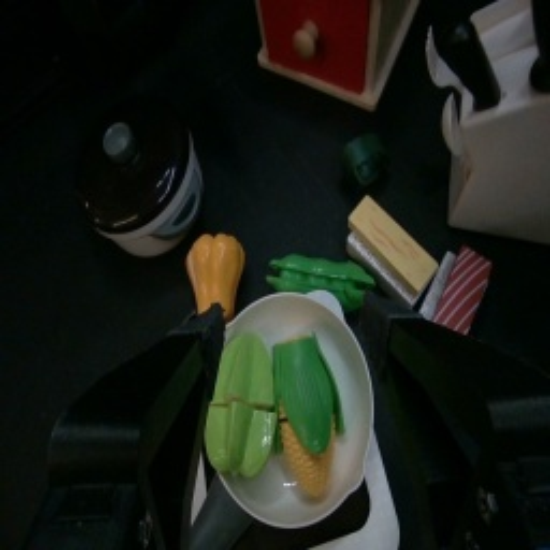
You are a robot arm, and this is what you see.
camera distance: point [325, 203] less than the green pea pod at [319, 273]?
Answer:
nope
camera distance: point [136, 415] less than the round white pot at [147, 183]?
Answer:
yep
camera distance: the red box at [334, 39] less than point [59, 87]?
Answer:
yep
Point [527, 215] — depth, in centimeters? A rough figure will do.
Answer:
27 cm
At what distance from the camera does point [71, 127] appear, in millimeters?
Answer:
430 mm
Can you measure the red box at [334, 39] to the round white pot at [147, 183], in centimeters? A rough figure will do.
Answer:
21 cm
